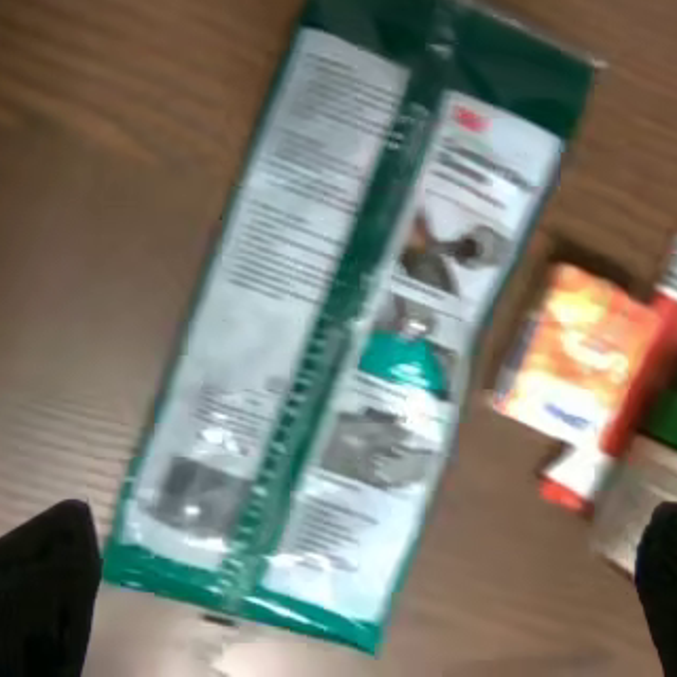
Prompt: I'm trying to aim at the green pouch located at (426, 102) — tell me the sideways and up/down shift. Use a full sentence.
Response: Aligning the claw with the green pouch located at (426, 102) in the end effector's frame takes 2.8 centimeters to the right and 1.5 centimeters up.

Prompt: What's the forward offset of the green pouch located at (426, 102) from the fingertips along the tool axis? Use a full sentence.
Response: The approach-axis offset between the TCP and the green pouch located at (426, 102) is 24.1 centimeters.

